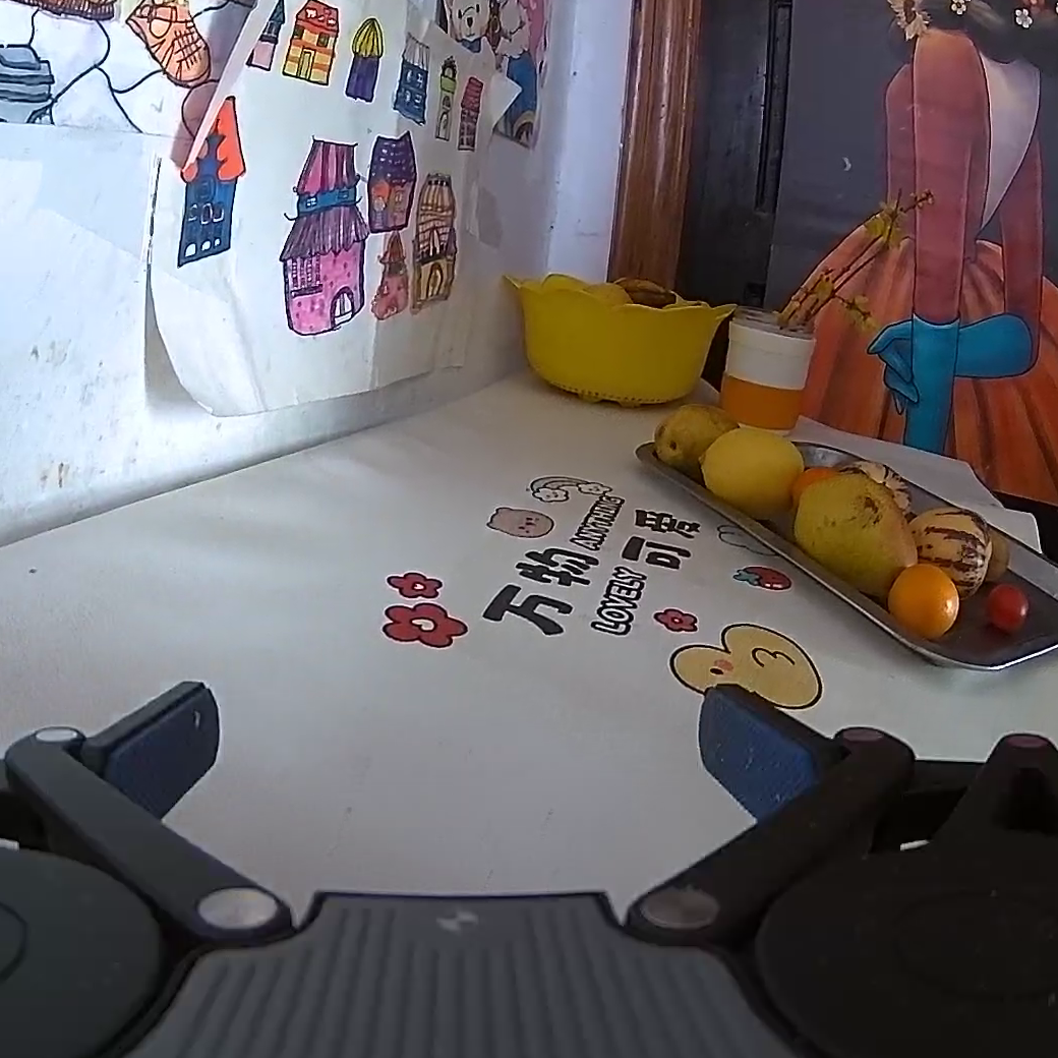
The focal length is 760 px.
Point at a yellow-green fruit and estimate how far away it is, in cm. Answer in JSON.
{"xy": [749, 469], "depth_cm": 41.1}
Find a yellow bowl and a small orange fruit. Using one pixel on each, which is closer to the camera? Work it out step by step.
Yellow bowl: at (596, 345), depth ≈ 63.4 cm
Small orange fruit: at (924, 598), depth ≈ 29.1 cm
Compare the depths: 29.1 < 63.4
Closer: small orange fruit
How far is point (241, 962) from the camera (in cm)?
5.1
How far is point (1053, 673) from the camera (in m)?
0.272
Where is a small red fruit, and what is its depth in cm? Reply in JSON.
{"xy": [1009, 607], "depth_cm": 30.3}
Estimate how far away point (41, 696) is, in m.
0.180
